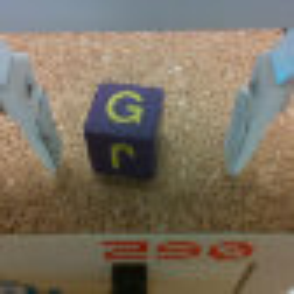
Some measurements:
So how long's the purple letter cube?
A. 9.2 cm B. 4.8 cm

B

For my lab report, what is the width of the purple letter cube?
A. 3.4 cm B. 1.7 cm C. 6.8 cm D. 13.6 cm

A

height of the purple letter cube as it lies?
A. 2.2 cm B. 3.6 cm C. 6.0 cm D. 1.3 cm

B

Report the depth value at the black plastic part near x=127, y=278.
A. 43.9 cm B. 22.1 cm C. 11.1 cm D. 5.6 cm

B

